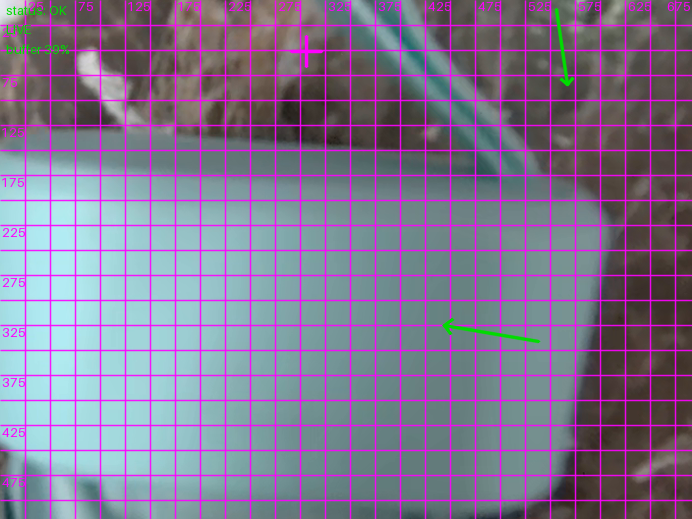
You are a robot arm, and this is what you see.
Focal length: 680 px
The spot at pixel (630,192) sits 9.6 cm from the camera.
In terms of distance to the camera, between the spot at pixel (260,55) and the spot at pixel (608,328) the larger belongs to the spot at pixel (608,328).
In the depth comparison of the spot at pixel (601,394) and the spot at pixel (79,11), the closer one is the spot at pixel (79,11).
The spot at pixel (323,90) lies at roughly 8.0 cm from the camera.
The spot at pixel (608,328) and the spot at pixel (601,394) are 0.9 cm apart.
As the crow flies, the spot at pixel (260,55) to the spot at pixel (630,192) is 4.9 cm.
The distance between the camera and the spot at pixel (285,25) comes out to 7.6 cm.
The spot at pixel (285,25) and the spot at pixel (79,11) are 2.3 cm apart.
